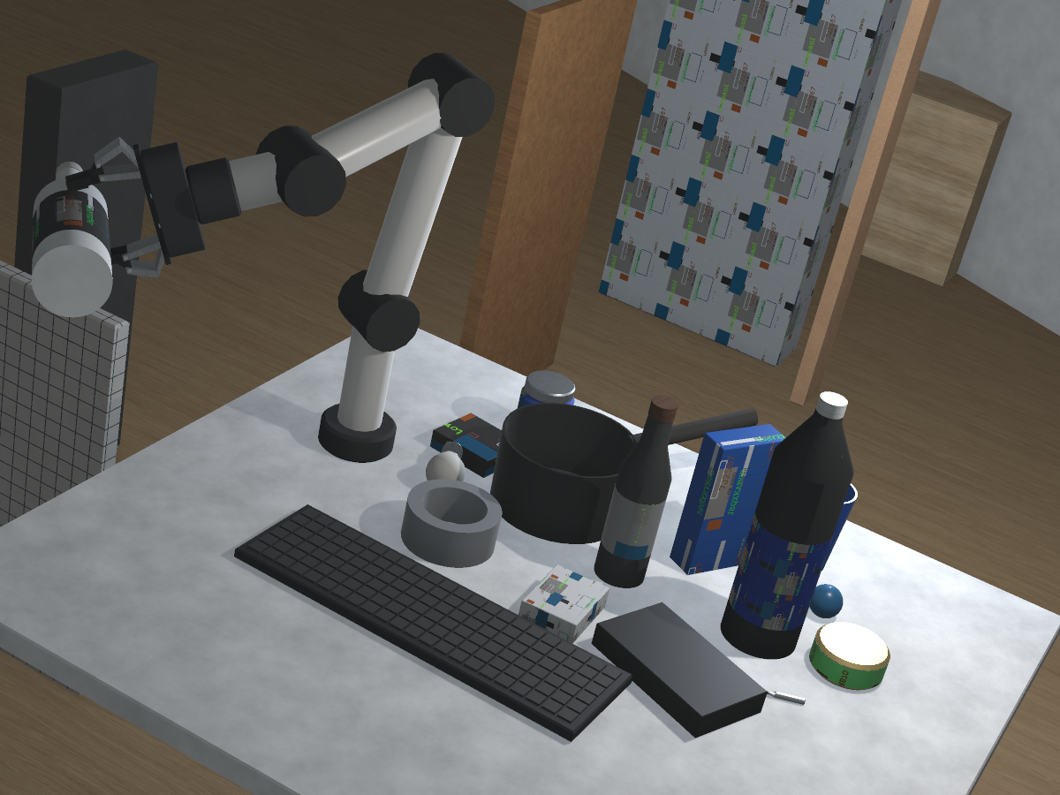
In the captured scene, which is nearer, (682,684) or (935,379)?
(682,684)

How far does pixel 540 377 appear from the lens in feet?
7.378

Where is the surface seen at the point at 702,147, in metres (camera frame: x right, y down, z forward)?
(0.426, -0.618, 4.401)

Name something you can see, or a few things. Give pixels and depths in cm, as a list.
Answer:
- pot (576, 452): 223.0 cm

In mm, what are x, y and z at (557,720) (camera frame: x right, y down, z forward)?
(28, 324, 1793)

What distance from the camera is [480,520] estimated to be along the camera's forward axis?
2.071 m

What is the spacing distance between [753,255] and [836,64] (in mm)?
529

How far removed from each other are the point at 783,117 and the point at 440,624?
2.644m

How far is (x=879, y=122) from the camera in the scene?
13.151ft

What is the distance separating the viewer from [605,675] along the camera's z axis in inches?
73.70

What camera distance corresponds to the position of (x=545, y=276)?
4016 millimetres

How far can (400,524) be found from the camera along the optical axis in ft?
6.797

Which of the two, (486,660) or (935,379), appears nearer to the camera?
(486,660)

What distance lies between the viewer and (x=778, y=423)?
424.9cm

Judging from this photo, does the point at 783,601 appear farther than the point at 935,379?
No

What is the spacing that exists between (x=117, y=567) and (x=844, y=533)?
910mm

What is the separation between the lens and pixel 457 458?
2.136 m

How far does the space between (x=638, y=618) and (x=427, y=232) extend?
507mm
